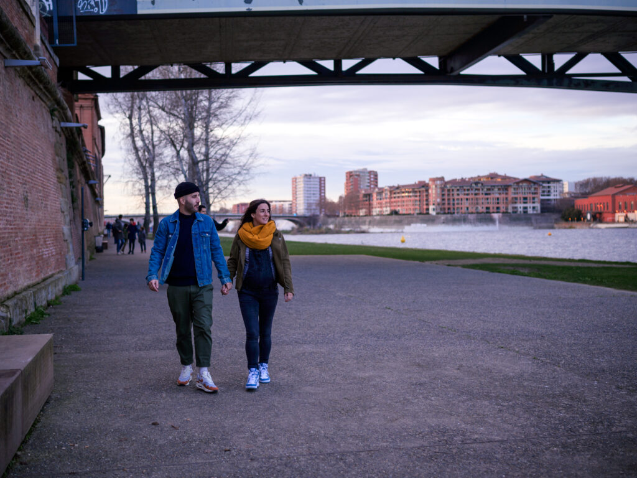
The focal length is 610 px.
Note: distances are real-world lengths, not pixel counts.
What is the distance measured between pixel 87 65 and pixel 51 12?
4.26m

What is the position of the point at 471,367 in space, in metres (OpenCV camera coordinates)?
(1.54, 1.30, 6.18)

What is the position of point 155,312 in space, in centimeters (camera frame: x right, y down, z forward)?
(-276, 124, 1038)

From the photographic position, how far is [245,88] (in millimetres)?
16922

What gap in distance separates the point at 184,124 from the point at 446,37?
57.9ft

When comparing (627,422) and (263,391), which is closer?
(627,422)

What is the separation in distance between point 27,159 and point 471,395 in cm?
892

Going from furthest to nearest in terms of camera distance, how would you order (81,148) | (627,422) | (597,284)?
(81,148), (597,284), (627,422)

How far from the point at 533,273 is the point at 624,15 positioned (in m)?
7.88

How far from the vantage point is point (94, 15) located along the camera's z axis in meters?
12.8

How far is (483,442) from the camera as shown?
4.07 m

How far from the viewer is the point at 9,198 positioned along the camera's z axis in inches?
360

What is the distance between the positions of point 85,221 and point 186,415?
13.1 meters

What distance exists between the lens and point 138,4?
12.7 metres

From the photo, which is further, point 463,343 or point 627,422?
point 463,343

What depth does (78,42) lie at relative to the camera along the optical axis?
1521 cm

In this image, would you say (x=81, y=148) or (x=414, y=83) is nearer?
(x=414, y=83)

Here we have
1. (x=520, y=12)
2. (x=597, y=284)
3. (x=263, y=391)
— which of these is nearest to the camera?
(x=263, y=391)

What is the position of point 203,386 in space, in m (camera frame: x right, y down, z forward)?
(-1.01, 1.29, 5.38)

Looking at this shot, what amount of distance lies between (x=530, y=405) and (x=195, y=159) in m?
26.6

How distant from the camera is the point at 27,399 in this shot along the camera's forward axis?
426 centimetres

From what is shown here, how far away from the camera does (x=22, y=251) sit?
977cm

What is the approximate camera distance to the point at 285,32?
580 inches
